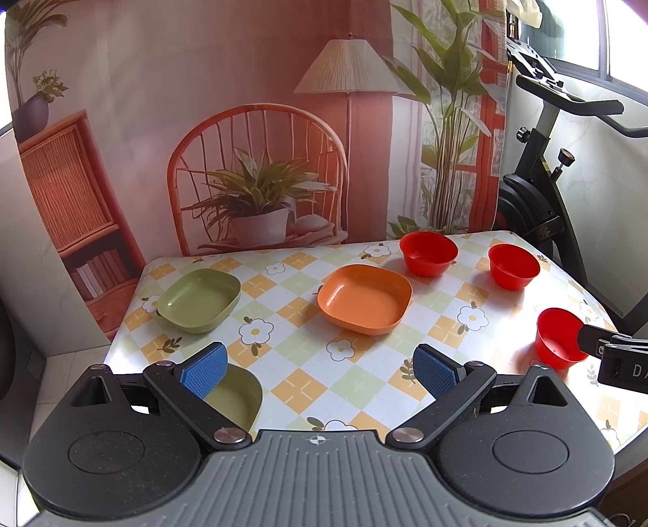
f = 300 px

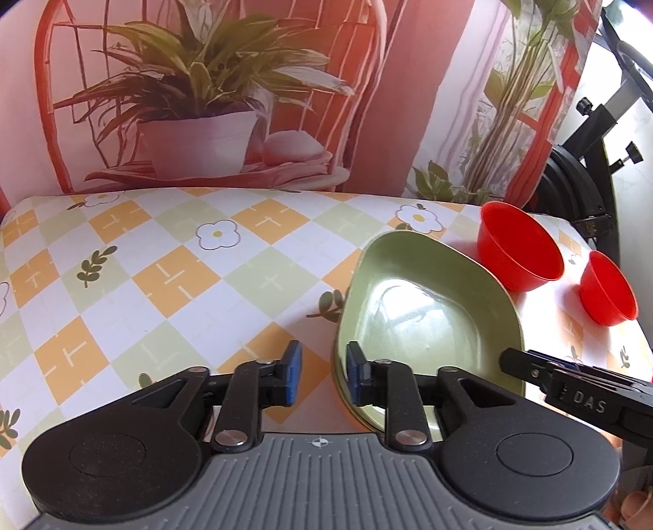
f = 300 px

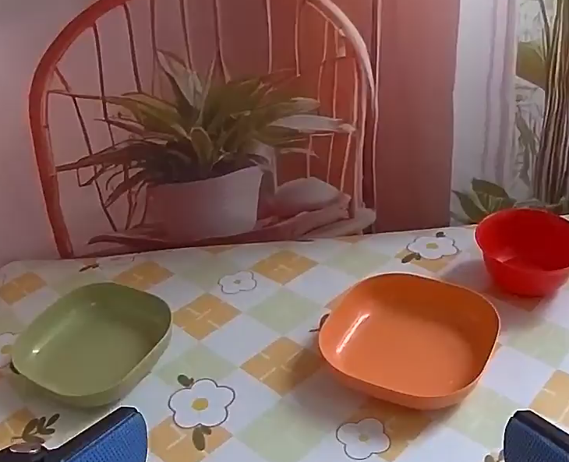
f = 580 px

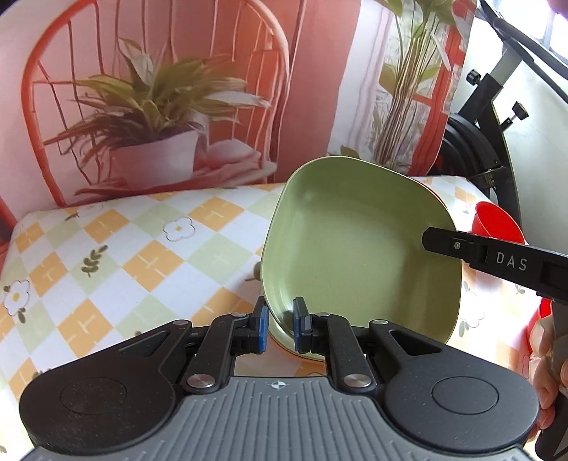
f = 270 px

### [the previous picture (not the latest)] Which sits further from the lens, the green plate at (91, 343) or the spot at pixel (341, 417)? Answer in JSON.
{"estimate": "green plate at (91, 343)"}

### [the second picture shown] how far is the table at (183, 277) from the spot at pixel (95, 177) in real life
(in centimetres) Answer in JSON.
{"estimate_cm": 24.0}

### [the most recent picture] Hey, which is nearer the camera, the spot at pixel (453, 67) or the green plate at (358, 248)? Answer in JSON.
{"estimate": "green plate at (358, 248)"}

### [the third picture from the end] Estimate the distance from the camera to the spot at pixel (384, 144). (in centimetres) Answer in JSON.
{"estimate_cm": 43.6}

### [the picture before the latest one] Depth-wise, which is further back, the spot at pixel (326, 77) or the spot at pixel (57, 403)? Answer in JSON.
{"estimate": "spot at pixel (326, 77)"}

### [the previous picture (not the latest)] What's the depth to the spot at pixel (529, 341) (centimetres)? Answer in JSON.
{"estimate_cm": 51.4}

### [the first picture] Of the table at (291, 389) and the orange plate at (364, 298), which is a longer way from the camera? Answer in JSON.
{"estimate": "orange plate"}

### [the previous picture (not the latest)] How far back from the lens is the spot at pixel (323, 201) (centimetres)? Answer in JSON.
{"estimate_cm": 78.7}

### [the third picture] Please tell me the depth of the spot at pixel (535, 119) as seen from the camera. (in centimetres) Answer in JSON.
{"estimate_cm": 78.6}

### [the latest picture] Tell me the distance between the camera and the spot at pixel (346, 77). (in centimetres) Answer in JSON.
{"estimate_cm": 41.7}

